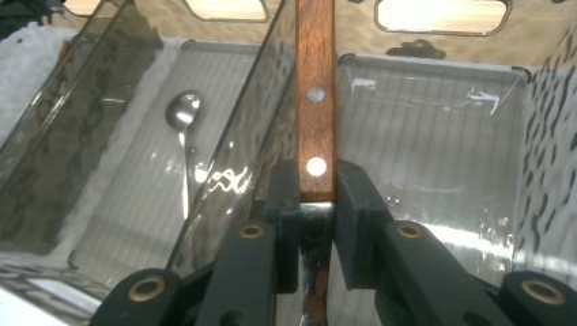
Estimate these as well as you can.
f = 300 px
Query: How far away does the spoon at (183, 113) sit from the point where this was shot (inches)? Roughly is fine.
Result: 12 inches
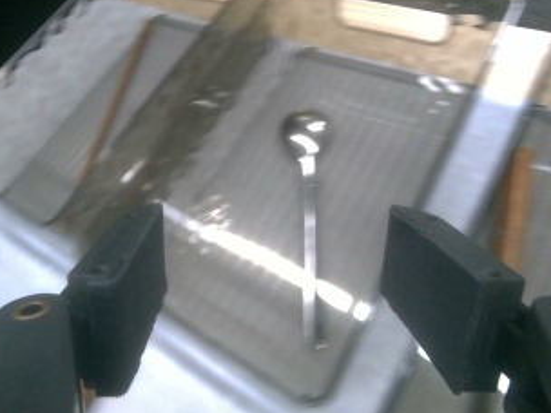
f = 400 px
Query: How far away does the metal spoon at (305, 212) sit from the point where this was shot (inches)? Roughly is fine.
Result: 11 inches
